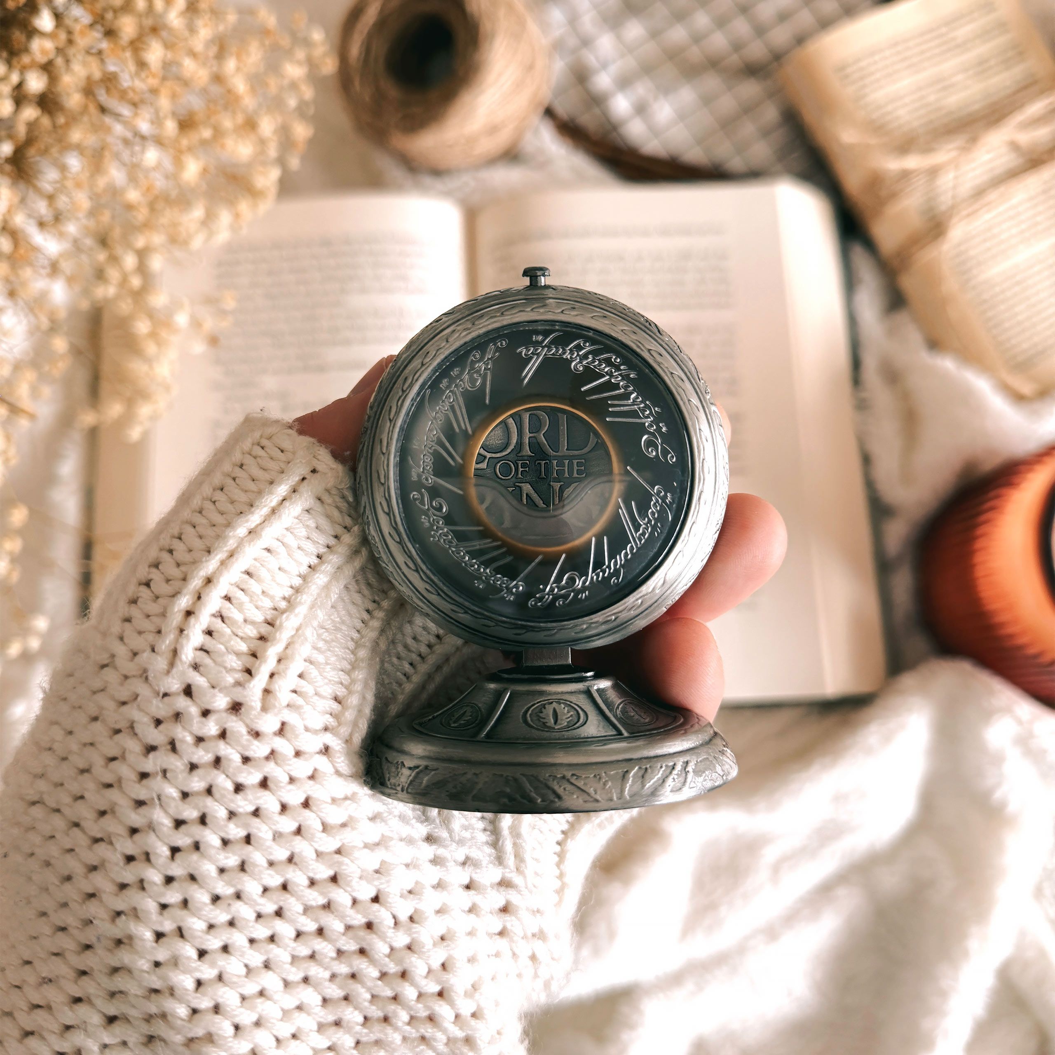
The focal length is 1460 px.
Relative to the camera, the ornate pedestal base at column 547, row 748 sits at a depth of 228 millimeters.
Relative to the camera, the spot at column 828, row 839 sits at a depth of 322 millimeters.
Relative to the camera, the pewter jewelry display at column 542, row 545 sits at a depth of 236 millimeters.
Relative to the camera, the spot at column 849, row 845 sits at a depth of 323 millimeters.
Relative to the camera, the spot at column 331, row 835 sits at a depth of 237 millimeters.
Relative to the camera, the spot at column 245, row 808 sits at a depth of 234 millimeters.
